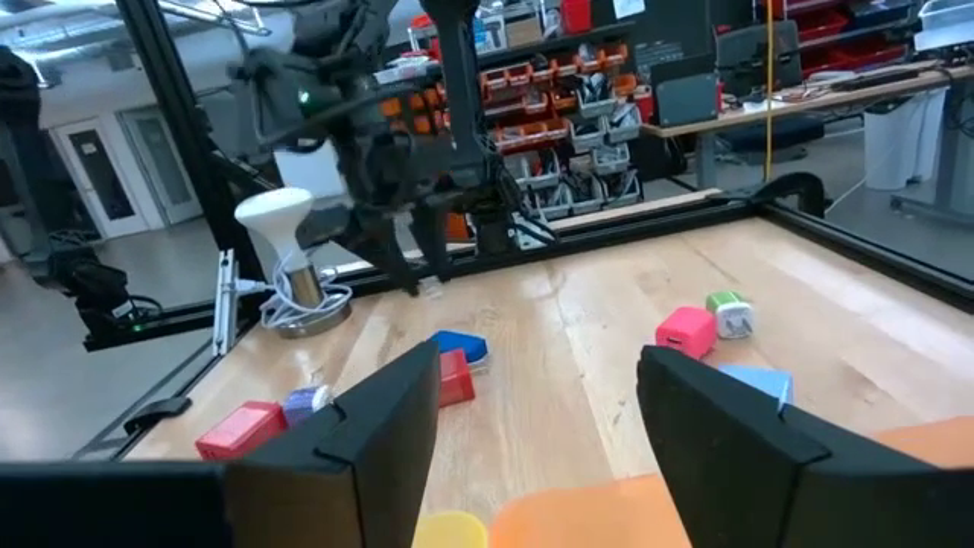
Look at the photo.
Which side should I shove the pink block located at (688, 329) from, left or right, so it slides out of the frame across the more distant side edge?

right

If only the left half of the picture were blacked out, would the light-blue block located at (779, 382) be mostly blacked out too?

no

